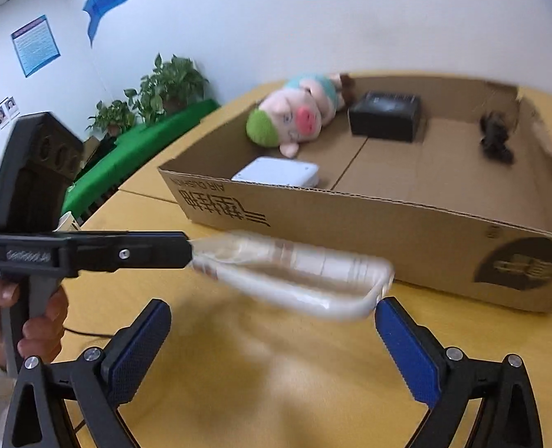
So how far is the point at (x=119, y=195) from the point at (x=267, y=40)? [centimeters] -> 80.9 cm
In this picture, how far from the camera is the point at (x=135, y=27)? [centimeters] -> 103.5 cm from the camera.
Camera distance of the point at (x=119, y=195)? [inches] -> 21.5 in, roughly.
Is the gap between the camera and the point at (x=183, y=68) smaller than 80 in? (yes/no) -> Yes.
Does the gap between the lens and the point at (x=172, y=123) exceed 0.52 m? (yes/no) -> Yes.
